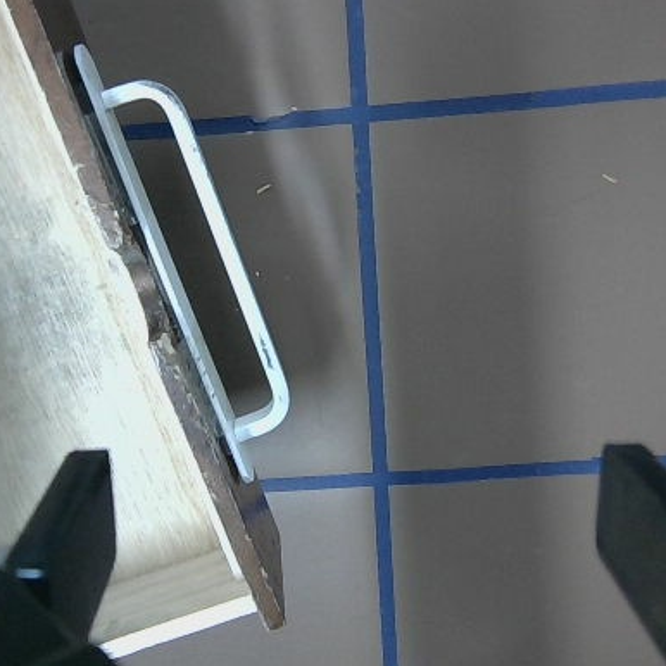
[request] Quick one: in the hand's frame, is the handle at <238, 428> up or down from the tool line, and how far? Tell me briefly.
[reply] It's 75 millimeters down.
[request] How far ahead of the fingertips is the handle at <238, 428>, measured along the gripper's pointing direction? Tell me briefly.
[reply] 190 millimeters along the approach axis.
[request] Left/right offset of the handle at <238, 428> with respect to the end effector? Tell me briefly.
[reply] 42 millimeters left or so.
